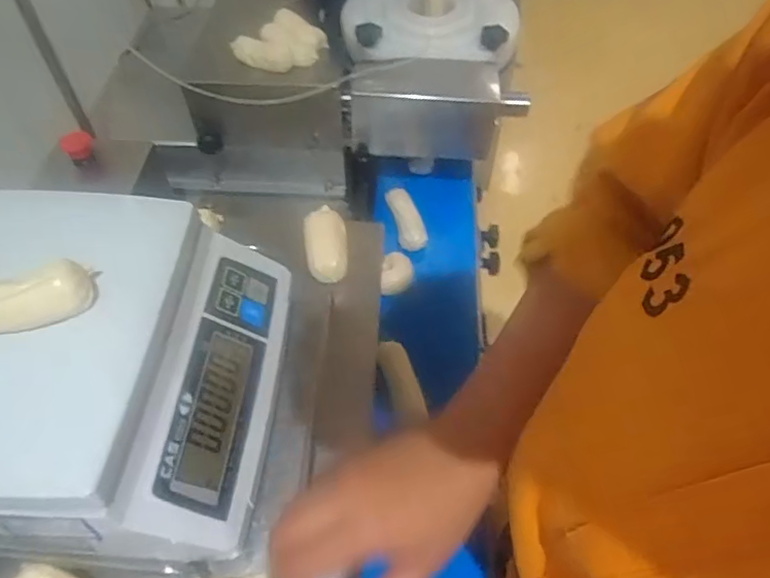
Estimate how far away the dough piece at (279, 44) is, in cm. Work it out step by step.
Opposite edges: (230, 47), (328, 44)
Real size: about 14.1 cm
Size in the image = sqrt((328 - 230)^2 + (47 - 44)^2) = 98 px
Focal length: about 570 px
Depth = focal length * real size / size in the image = 570 * 14.1 / 98 = 82.0 cm
